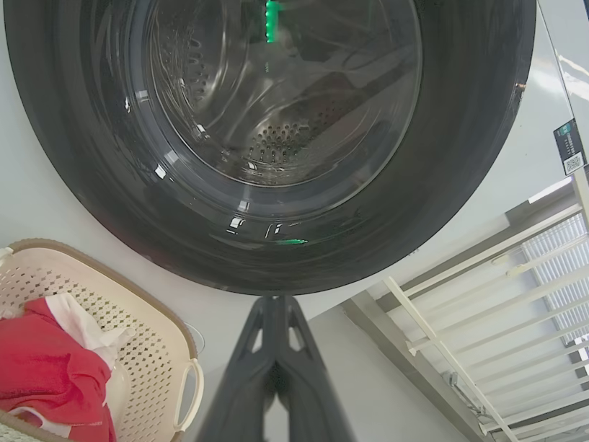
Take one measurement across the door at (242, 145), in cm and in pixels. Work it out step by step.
Real size ~ 47.2 cm
Endpoints: (41, 145), (502, 145)
Size in pixels = 502 - 41 = 461 px
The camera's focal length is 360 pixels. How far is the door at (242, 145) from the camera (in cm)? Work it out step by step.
Depth = focal length * real size / size in pixels = 360 * 47.2 / 461 = 36.9 cm
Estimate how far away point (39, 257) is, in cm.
44.0
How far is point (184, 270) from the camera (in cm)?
44.8
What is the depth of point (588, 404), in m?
2.02
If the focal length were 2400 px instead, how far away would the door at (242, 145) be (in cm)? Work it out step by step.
Depth = focal length * real size / size in pixels = 2400 * 47.2 / 461 = 245.7 cm
